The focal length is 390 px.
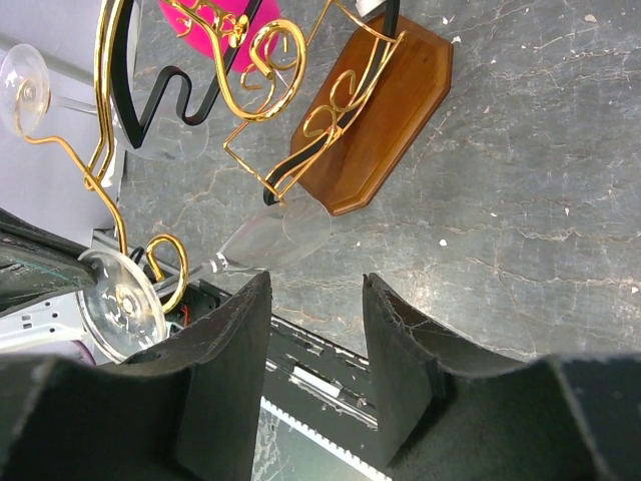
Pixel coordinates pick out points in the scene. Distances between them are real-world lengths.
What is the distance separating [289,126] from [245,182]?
0.342 feet

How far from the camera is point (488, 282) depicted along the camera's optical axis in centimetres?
37.1

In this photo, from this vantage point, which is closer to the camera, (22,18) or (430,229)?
(430,229)

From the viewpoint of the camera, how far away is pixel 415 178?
0.411 metres

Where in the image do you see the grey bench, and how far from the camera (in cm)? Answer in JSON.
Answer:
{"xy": [522, 201], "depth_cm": 35.3}

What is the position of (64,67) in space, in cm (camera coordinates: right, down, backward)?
(-43.3, -29.5, -65.6)

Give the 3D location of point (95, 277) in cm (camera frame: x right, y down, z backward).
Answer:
(-12.0, 1.9, -20.8)

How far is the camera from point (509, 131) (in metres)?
0.359

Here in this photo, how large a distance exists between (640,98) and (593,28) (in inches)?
2.81

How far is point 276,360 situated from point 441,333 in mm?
459

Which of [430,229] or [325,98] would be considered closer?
[430,229]

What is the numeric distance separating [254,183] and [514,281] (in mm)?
348

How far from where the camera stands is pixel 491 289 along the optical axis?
0.369 metres

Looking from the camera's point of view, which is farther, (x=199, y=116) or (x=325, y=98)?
(x=325, y=98)

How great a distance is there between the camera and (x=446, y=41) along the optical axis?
0.383 meters

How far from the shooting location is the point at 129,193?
0.731 metres

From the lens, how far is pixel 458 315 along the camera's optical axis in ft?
1.269

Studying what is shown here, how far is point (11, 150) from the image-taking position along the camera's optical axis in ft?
2.130
